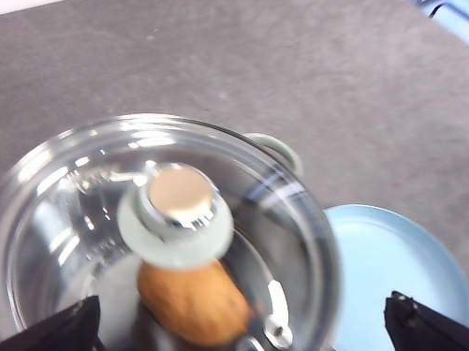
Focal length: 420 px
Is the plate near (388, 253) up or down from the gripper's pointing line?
Down

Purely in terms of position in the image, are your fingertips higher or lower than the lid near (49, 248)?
Lower

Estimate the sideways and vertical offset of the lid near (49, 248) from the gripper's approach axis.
Left 142 mm, then down 55 mm

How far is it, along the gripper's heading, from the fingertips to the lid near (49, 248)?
Around 168 mm

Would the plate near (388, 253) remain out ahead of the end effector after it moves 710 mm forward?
No

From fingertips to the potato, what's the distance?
Around 185 mm

